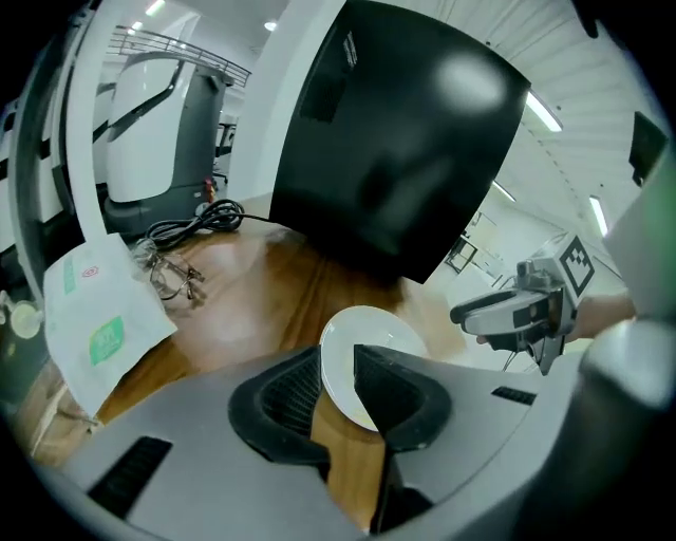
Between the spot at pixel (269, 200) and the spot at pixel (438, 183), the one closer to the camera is the spot at pixel (438, 183).
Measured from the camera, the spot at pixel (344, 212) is 29.4 centimeters away.
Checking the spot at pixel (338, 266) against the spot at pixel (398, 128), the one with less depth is the spot at pixel (398, 128).
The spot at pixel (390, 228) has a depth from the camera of 29.1 centimeters.
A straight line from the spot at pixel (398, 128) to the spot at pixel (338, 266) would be 27.8 centimeters long.
